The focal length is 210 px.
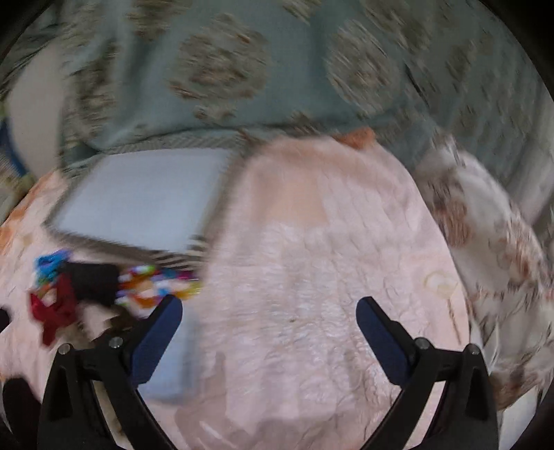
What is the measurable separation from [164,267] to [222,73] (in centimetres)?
36.6

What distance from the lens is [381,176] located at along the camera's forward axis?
0.987ft

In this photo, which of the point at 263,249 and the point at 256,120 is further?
the point at 256,120

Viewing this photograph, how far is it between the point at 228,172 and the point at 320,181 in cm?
14.6

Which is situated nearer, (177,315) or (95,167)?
(177,315)

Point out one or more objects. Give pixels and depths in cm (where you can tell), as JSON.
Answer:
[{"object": "bow", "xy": [52, 312]}, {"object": "box lid", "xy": [139, 204], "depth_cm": 28.0}]

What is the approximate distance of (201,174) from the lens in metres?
0.32

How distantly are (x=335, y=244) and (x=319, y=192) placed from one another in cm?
9.7

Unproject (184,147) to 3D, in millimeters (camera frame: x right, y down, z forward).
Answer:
(-154, -164, 344)

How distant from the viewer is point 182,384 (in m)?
0.14

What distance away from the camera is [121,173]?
329 mm

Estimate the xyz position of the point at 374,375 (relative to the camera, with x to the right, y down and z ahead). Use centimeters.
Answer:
(9.5, 12.3, 14.0)

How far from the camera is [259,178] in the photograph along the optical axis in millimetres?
315

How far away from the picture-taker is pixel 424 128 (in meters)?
0.33

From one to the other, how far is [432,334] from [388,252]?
0.12 m

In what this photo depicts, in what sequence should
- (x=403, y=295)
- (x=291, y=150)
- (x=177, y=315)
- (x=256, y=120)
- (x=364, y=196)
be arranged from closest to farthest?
(x=177, y=315), (x=403, y=295), (x=364, y=196), (x=291, y=150), (x=256, y=120)

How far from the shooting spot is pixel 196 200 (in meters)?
0.28

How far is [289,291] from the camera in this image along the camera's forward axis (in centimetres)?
20.1
